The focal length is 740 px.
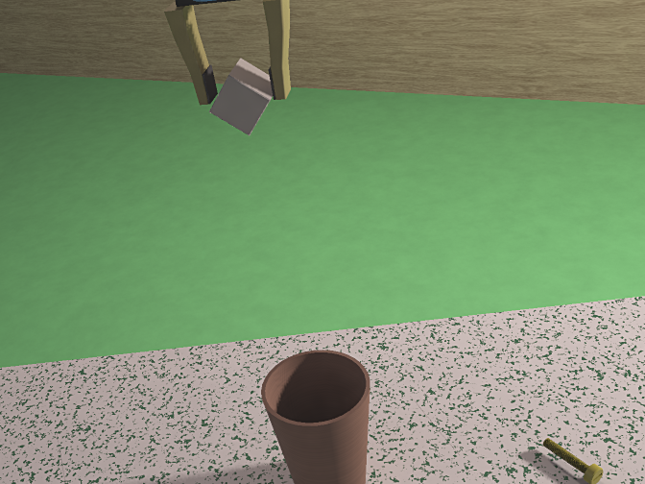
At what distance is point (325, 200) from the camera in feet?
7.720

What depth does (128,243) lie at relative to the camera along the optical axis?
2266 millimetres

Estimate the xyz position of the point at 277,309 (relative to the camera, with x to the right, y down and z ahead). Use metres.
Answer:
(-0.113, 0.172, 1.888)

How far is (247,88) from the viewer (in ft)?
2.114

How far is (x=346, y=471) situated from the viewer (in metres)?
0.556

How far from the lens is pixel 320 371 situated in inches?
23.17

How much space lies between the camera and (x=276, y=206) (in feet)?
7.721

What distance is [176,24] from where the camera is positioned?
0.629 metres

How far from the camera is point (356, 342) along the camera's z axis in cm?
74.8

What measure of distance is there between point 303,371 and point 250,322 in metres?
1.283

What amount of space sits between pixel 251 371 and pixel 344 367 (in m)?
0.175

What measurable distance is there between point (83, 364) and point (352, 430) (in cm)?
35.8

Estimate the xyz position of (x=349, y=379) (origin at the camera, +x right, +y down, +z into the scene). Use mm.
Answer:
(21, 107, 580)

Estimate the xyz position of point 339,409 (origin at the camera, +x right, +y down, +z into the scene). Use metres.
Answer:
(0.013, 0.135, 0.600)

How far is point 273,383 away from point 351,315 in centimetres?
127.2

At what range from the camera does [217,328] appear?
1.848 meters

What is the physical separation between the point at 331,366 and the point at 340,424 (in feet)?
0.232
